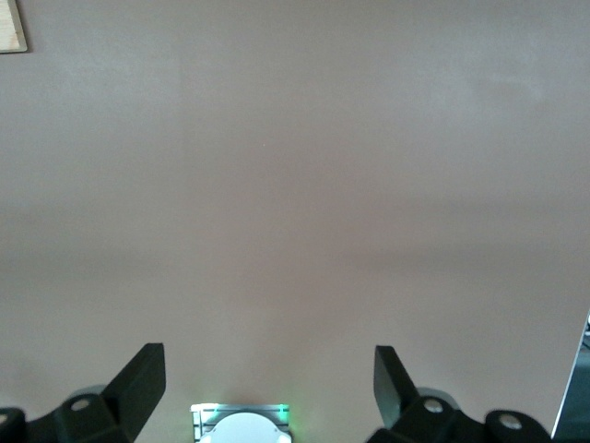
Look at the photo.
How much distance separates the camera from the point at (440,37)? 539 millimeters
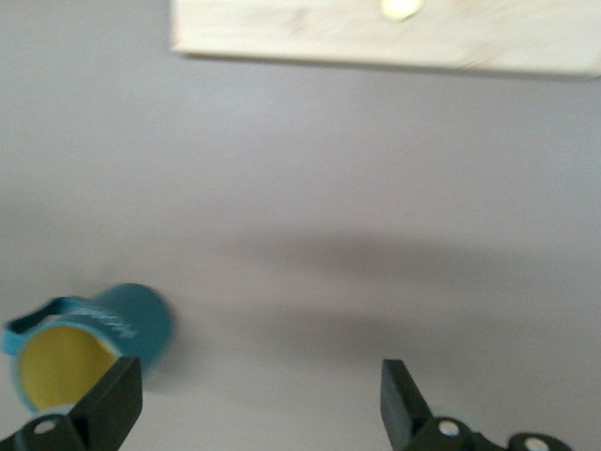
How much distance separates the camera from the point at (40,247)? 362 millimeters
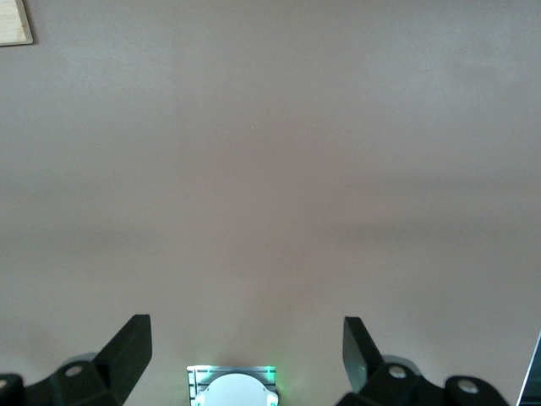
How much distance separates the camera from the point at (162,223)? 621 millimeters
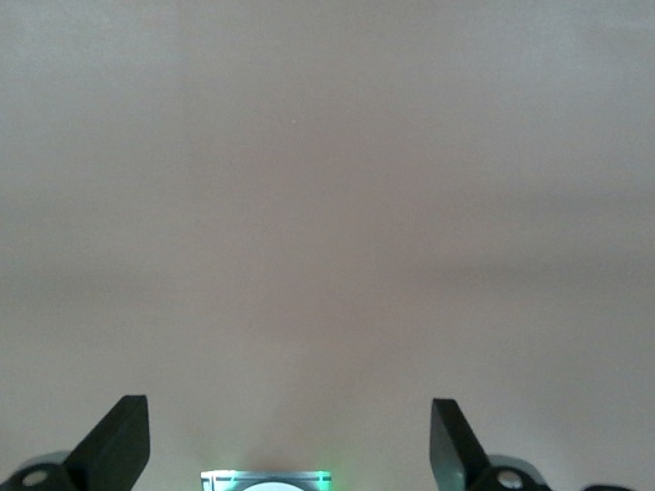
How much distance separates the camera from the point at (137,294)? 636 millimeters
